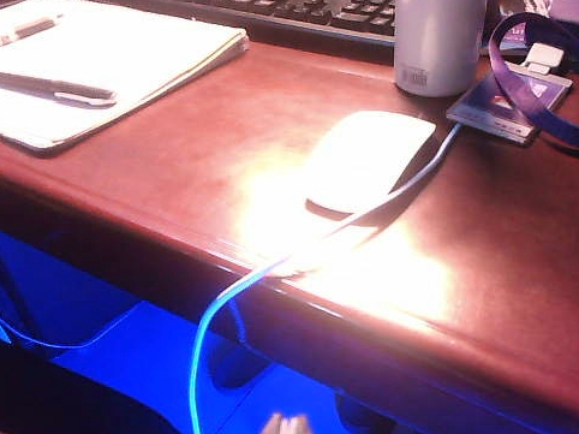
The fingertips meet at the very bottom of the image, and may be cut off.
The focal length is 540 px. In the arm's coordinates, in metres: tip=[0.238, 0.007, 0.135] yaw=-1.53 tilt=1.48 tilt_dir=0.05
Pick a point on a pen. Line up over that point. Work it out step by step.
Pen: pixel (47, 88)
Spot straight below the gripper: below the picture
Error right in the picture ≈ -0.230 m
Error up in the picture ≈ 0.347 m
Picture right, in the arm's axes = (cos(yaw), sin(yaw)) = (cos(-1.53), sin(-1.53)) = (0.041, -0.999)
Picture up, in the arm's axes = (-sin(yaw), cos(yaw)) = (0.999, 0.041)
Move = error right × picture right + error up × picture up = -0.230 × (0.041, -0.999) + 0.347 × (0.999, 0.041) = (0.337, 0.244) m
Goal = tip + move = (0.238, 0.007) + (0.337, 0.244) = (0.575, 0.251) m
Distance to move = √(0.337² + 0.244²) = 0.416 m
Lined up to begin with (within 0.02 m)? 0.416 ≥ 0.02, so no
